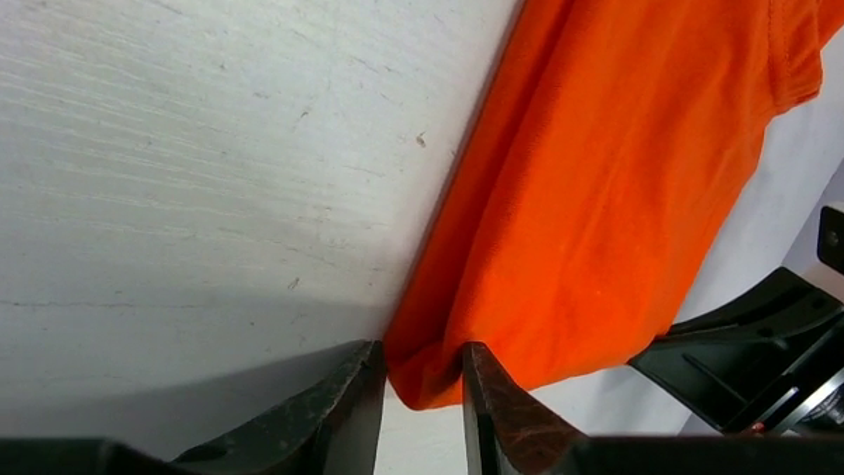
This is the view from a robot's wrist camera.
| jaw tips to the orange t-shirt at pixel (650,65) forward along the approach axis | 0.078 m |
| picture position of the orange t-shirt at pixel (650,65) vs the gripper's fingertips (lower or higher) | higher |
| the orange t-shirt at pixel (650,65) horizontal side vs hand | right |
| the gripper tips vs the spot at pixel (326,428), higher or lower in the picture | higher |
